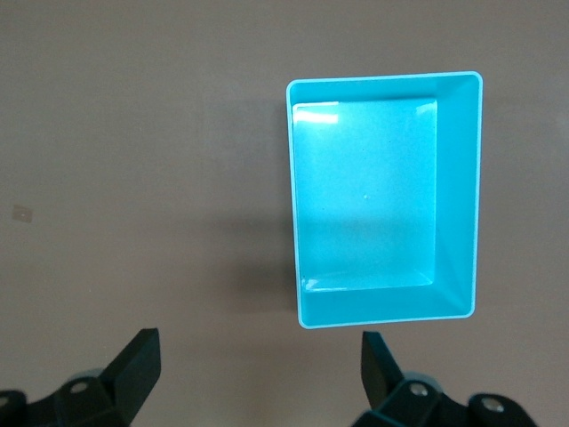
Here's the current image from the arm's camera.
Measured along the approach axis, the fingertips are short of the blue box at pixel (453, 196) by 33.5cm.
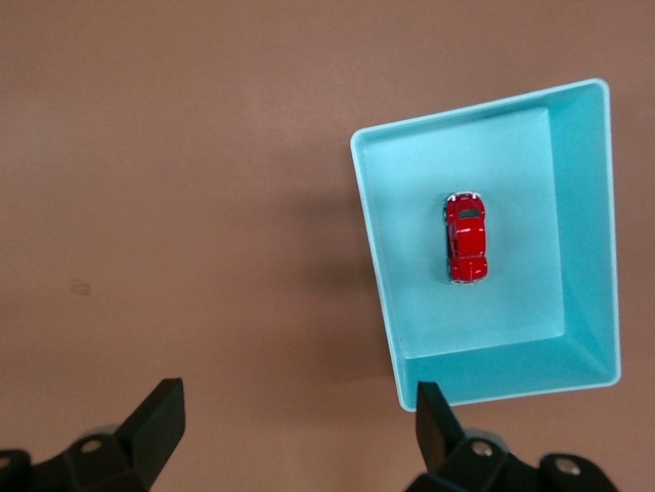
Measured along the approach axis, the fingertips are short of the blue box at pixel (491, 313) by 34.8cm.
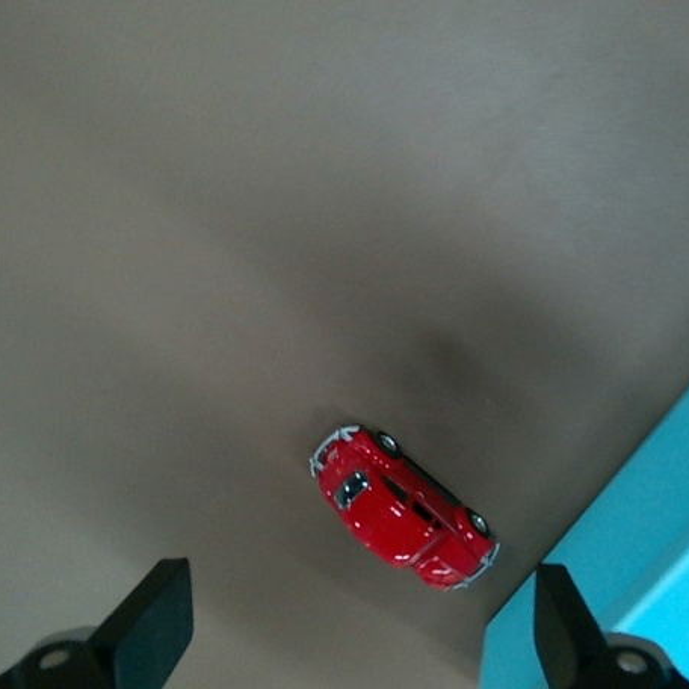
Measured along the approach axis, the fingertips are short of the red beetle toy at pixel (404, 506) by 13.2cm.
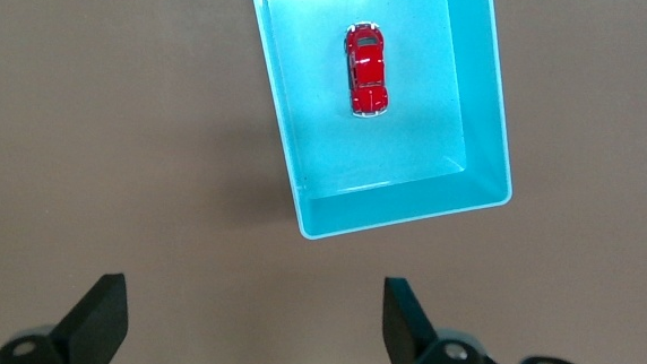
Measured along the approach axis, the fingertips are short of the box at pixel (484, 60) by 32.2cm.
